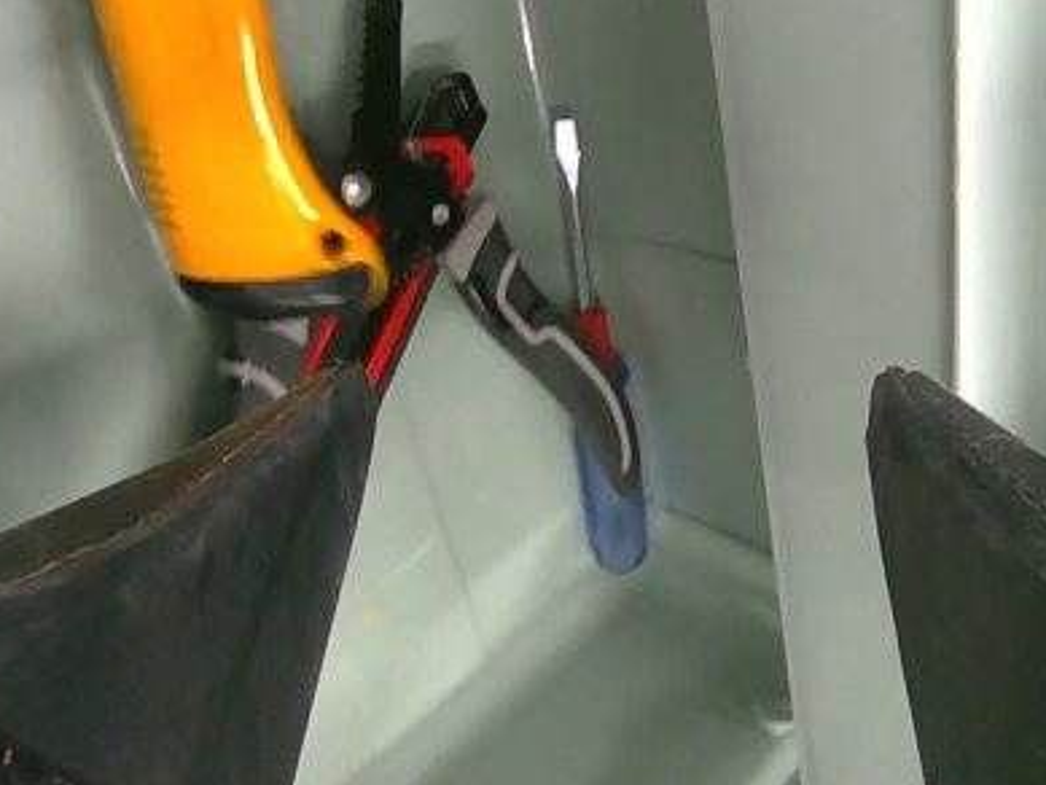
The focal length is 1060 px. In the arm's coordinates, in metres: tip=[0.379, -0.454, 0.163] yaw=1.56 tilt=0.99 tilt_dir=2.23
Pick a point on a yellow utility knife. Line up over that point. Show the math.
Yellow utility knife: pixel (262, 237)
Where the gripper would land: (279, 265)
Error right in the image: about -0.001 m
Error up in the image: about 0.005 m
Image right, in the arm's axes = (cos(yaw), sin(yaw)) = (cos(1.56), sin(1.56)) = (0.011, 1.000)
Image up, in the arm's axes = (-sin(yaw), cos(yaw)) = (-1.000, 0.011)
Move = error right * image right + error up * image up = -0.001 * (0.011, 1.000) + 0.005 * (-1.000, 0.011) = (-0.005, -0.001) m
New position = tip + move = (0.379, -0.454) + (-0.005, -0.001) = (0.374, -0.455) m
Distance to move = sqrt((-0.005)^2 + (-0.001)^2) = 0.005 m
Lined up before the move (within 0.02 m)? 0.005 < 0.02, so yes
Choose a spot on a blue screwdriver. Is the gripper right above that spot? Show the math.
Blue screwdriver: pixel (614, 517)
Where the gripper would land: (279, 265)
Error right in the image: about 0.126 m
Error up in the image: about -0.131 m
Image right, in the arm's axes = (cos(yaw), sin(yaw)) = (cos(1.56), sin(1.56)) = (0.011, 1.000)
Image up, in the arm's axes = (-sin(yaw), cos(yaw)) = (-1.000, 0.011)
Move = error right * image right + error up * image up = 0.126 * (0.011, 1.000) + (-0.131) * (-1.000, 0.011) = (0.132, 0.125) m
New position = tip + move = (0.379, -0.454) + (0.132, 0.125) = (0.511, -0.329) m
Distance to move = sqrt(0.132^2 + 0.125^2) = 0.182 m
Lined up (within 0.02 m)? 0.182 >= 0.02, so no
